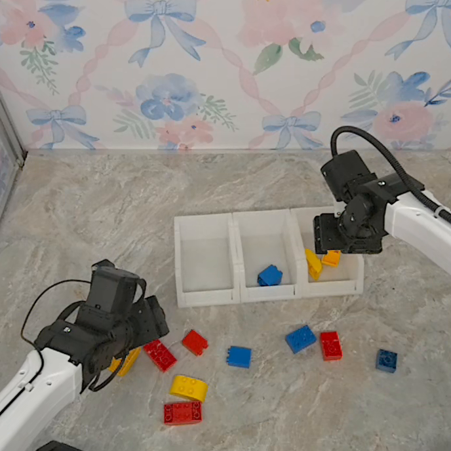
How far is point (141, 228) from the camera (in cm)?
108.8
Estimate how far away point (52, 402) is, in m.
0.536
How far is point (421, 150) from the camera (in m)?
1.255
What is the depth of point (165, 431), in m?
0.821
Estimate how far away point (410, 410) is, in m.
0.847
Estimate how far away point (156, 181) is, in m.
1.180
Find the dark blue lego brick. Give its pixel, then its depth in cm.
(387, 361), 87.9 cm
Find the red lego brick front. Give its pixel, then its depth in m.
(177, 412), 0.825 m
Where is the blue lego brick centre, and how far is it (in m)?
(236, 356), 0.908 m
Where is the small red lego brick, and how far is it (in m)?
(195, 342), 0.918 m
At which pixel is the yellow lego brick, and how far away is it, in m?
(196, 389), 0.855 m
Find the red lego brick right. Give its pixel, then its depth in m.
(332, 351), 0.897 m
